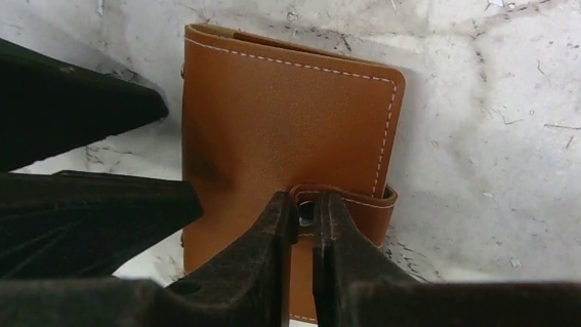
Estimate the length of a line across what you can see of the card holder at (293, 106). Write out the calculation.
Physical size ≈ 7.5 cm
Edge pixels: (182, 148), (391, 148)
Size in pixels = 391 − 182 = 209 px
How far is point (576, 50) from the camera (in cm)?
12.6
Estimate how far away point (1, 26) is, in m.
0.192
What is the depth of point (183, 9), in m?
0.161
